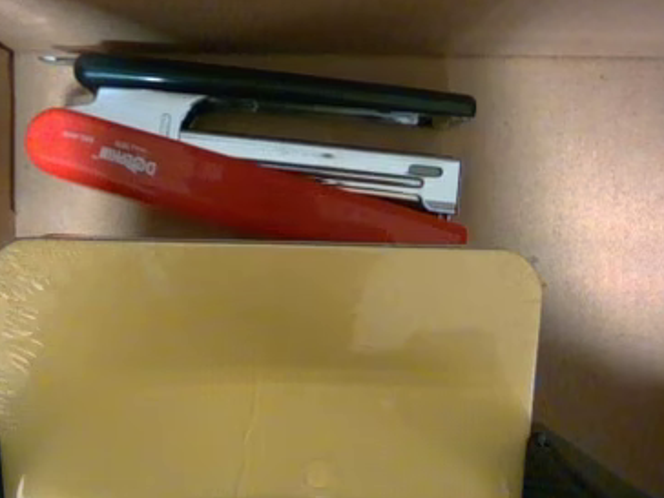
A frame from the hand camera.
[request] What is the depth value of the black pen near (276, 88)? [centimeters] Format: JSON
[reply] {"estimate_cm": 14.0}
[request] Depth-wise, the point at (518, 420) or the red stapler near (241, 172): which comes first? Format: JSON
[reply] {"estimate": "point at (518, 420)"}
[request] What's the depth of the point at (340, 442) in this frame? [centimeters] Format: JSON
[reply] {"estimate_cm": 8.5}
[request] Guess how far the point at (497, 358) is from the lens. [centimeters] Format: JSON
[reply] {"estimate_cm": 8.7}
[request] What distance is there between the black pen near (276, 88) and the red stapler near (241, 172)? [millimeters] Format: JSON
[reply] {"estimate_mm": 22}
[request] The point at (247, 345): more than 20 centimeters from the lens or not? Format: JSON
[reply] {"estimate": false}
